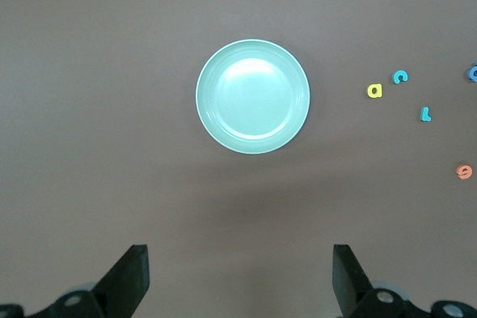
* **forward reach from fingertips to the plate located at [252, 89]:** 406 millimeters.
* **Image-frame vertical shift to point the jaws at the plate located at [252, 89]:** Up.
